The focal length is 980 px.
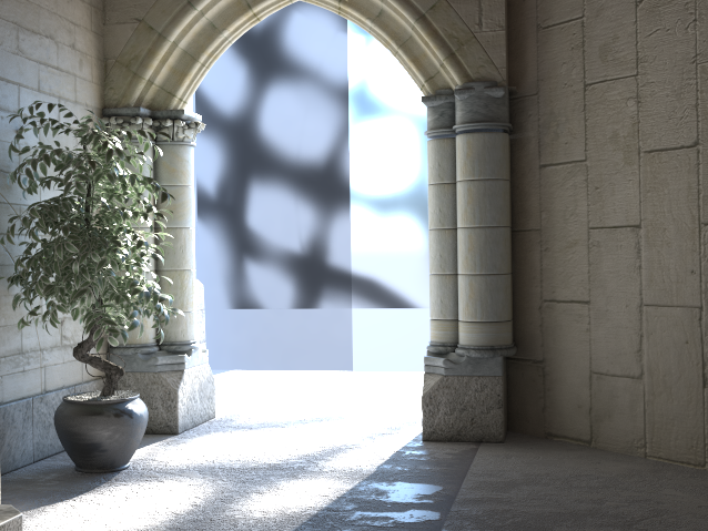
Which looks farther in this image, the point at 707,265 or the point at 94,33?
the point at 94,33

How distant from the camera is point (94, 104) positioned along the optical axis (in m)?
5.13

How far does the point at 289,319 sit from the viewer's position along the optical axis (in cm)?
1138

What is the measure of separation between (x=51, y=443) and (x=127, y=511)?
121cm

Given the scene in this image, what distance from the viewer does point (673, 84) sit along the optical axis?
4.25 meters

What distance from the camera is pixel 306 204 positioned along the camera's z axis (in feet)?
22.8

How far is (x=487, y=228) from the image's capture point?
189 inches

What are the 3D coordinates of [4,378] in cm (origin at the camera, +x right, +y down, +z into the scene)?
(-152, 49, 425)

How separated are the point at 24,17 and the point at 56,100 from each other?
44cm

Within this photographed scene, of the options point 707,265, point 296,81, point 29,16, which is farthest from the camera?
point 296,81

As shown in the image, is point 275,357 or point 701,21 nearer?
point 701,21

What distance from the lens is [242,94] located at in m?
7.04

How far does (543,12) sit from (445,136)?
0.78 m

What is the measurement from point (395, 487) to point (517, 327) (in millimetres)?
1472

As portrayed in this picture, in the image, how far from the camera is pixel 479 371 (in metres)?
4.82

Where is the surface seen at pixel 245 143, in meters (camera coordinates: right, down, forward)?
(-0.78, -0.88, 7.03)

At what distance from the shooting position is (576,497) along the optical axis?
3.70 m

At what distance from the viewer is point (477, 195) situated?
4.81 m

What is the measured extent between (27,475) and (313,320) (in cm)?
719

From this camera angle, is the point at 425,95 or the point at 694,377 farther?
the point at 425,95

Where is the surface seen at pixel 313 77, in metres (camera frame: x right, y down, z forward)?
(-0.29, -1.33, 6.93)

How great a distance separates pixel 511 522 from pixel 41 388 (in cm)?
234

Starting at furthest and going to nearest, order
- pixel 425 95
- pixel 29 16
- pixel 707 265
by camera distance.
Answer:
pixel 425 95 > pixel 29 16 > pixel 707 265
